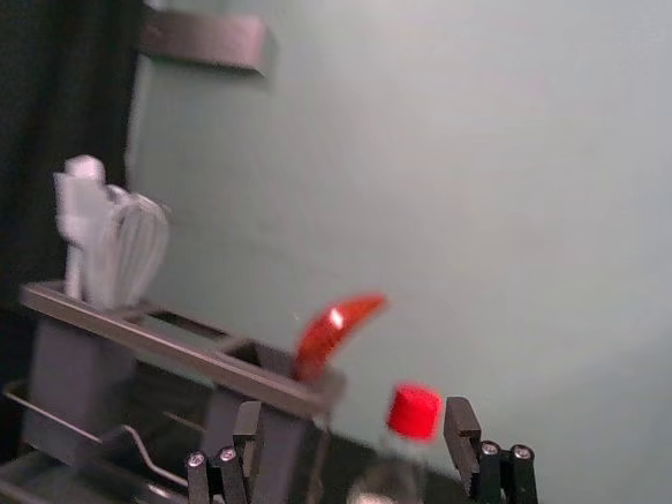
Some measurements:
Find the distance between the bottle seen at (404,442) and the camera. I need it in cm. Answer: roughly 25.4 centimeters
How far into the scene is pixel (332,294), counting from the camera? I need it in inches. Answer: roughly 33.2 inches
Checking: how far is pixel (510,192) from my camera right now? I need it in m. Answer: roughly 0.761 meters
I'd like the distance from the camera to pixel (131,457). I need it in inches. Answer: roughly 16.4 inches
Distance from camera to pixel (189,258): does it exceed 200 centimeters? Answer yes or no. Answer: no
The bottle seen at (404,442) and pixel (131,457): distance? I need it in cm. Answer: roughly 29.3 centimeters
